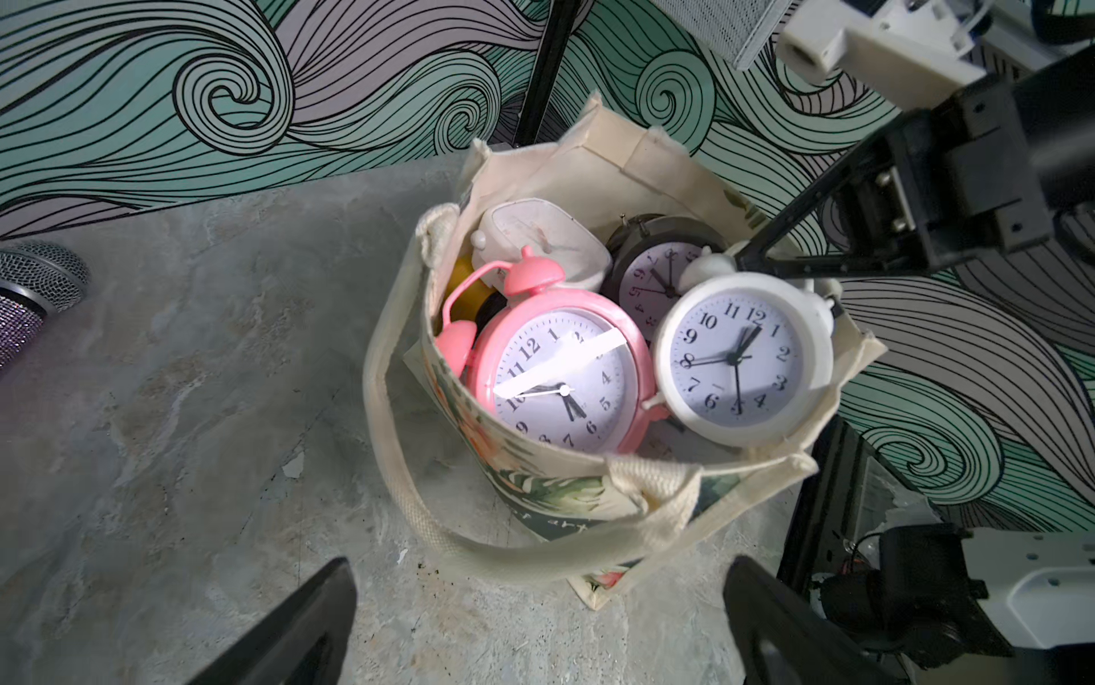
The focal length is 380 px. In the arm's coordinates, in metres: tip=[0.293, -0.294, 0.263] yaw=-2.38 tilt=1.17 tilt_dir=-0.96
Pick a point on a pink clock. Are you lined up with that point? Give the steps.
Pink clock: at (560, 367)
Spot straight below the gripper: (424, 639)
Offset right in the image ≈ 0.036 m
Offset up in the image ≈ 0.112 m
Image right, in the arm's axes = (cos(yaw), sin(yaw)) = (cos(-2.38), sin(-2.38)) = (-0.724, -0.690)
Image up, in the arm's axes = (-sin(yaw), cos(yaw)) = (0.690, -0.724)
Move = offset right * image right + offset up * image up = 0.036 * (-0.724, -0.690) + 0.112 * (0.690, -0.724) = (0.051, -0.106) m
Target = tip + move = (0.293, -0.294) + (0.051, -0.106) = (0.344, -0.400) m
Length of the move = sqrt(0.051^2 + (-0.106)^2) = 0.118 m
Lined up (within 0.02 m)? 0.118 >= 0.02, so no
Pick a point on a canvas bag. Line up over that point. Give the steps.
Canvas bag: at (591, 181)
Spot straight below the gripper: (424, 639)
Offset right in the image ≈ 0.060 m
Offset up in the image ≈ 0.276 m
Image right, in the arm's axes = (cos(yaw), sin(yaw)) = (cos(-2.38), sin(-2.38)) = (-0.724, -0.690)
Image up, in the arm's axes = (-sin(yaw), cos(yaw)) = (0.690, -0.724)
Move = offset right * image right + offset up * image up = 0.060 * (-0.724, -0.690) + 0.276 * (0.690, -0.724) = (0.147, -0.241) m
Target = tip + move = (0.293, -0.294) + (0.147, -0.241) = (0.440, -0.535) m
Length of the move = sqrt(0.147^2 + (-0.241)^2) = 0.282 m
Lined up already (within 0.02 m)? 0.282 >= 0.02, so no
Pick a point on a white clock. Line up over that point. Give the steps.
White clock: at (743, 346)
Spot straight below the gripper: (424, 639)
Offset right in the image ≈ 0.134 m
Offset up in the image ≈ 0.120 m
Image right, in the arm's axes = (cos(yaw), sin(yaw)) = (cos(-2.38), sin(-2.38)) = (-0.724, -0.690)
Image up, in the arm's axes = (-sin(yaw), cos(yaw)) = (0.690, -0.724)
Move = offset right * image right + offset up * image up = 0.134 * (-0.724, -0.690) + 0.120 * (0.690, -0.724) = (-0.014, -0.179) m
Target = tip + move = (0.293, -0.294) + (-0.014, -0.179) = (0.279, -0.473) m
Length of the move = sqrt((-0.014)^2 + (-0.179)^2) = 0.180 m
Lined up already (within 0.02 m)? 0.180 >= 0.02, so no
